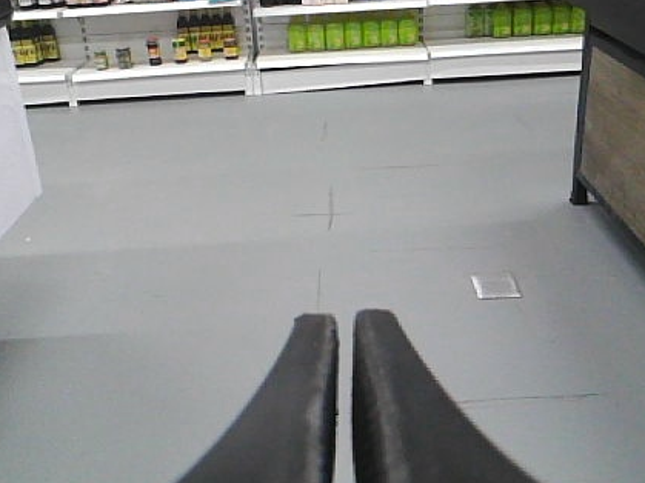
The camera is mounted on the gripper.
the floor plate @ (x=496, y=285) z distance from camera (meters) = 2.03
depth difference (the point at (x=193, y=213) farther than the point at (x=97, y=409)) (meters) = 0.92
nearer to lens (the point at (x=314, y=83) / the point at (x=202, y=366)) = point at (x=202, y=366)
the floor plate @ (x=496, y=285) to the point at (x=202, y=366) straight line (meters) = 0.79
